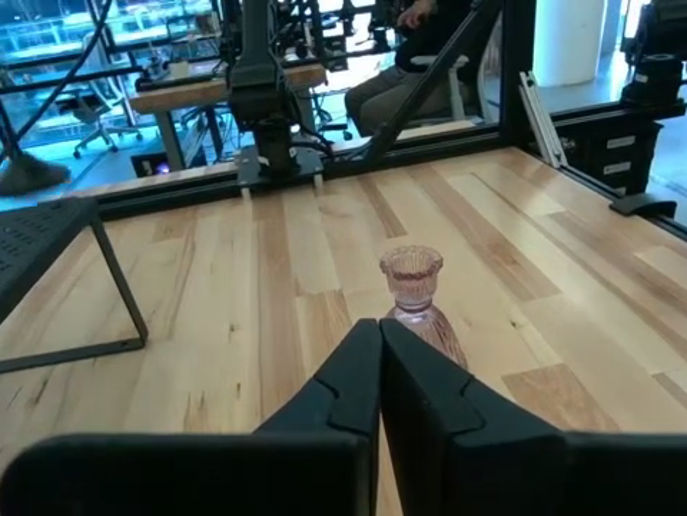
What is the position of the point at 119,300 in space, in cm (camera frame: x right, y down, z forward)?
(-23.8, 4.5, 48.6)

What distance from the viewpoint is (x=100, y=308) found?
47.6cm

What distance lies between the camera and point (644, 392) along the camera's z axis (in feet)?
0.993

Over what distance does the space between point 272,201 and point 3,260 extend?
42.9cm

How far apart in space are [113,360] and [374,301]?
236mm

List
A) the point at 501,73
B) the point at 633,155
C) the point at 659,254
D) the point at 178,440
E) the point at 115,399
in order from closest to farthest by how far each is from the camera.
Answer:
the point at 178,440
the point at 115,399
the point at 659,254
the point at 501,73
the point at 633,155

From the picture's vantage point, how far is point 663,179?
8.367 ft

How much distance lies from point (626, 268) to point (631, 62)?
515 millimetres

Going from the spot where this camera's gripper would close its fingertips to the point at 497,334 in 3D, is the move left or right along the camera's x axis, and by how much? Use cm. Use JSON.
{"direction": "right", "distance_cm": 11.3}

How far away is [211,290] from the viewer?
483mm

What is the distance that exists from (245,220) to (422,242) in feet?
0.833

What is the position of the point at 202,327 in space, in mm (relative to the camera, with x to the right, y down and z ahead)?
(-131, 64, 426)

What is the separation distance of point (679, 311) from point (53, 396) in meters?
0.503

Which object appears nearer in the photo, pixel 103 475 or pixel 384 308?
pixel 103 475

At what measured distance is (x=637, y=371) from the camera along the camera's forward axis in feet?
1.042

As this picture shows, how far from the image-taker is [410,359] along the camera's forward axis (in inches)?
3.25

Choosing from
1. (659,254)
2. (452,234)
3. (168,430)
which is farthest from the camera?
(452,234)

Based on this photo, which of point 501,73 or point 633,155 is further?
point 633,155

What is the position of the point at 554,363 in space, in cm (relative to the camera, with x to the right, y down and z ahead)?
(15.2, 7.6, 33.4)

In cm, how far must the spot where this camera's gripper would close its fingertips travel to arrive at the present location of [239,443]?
7.7

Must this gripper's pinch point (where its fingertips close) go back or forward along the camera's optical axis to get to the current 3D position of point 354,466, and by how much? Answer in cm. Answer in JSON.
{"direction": "back", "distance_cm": 7.4}

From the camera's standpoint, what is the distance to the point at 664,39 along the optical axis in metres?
0.707

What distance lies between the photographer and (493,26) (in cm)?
68.3

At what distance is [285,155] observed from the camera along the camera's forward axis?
696mm

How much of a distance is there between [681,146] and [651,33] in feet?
9.040

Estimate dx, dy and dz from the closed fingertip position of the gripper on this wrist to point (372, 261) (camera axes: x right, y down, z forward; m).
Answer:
(0.022, -0.016, 0.383)

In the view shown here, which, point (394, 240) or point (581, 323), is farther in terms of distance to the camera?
point (394, 240)
